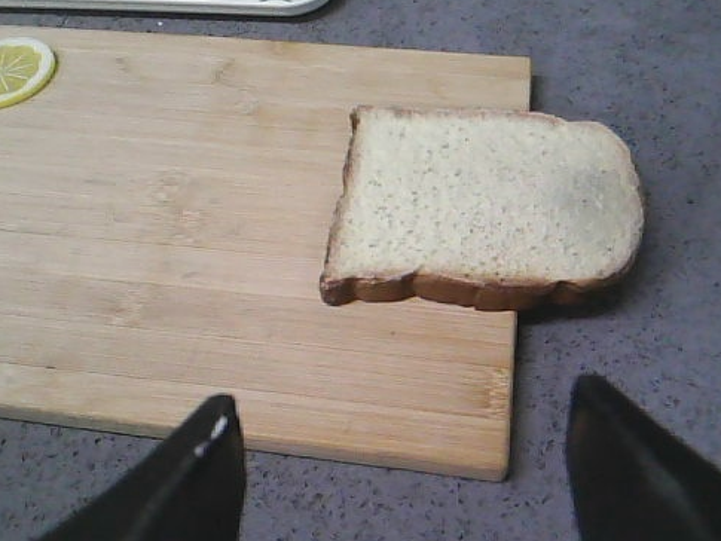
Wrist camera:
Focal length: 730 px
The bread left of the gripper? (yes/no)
No

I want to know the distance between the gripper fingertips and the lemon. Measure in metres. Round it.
Around 0.40 meters

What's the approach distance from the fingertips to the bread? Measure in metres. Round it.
Around 0.22 meters

